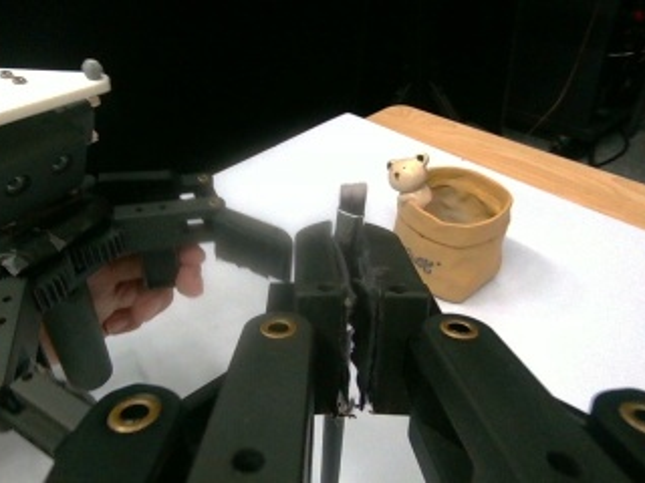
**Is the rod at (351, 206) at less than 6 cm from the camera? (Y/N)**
N.

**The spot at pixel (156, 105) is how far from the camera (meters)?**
1.080 m.

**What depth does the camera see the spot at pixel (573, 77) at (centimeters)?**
141.4 cm.

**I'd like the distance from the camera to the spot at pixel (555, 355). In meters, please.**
0.295 m.

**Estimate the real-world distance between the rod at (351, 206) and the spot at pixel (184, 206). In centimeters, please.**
11.3 cm.

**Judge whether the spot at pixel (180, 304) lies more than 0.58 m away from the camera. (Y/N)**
N.

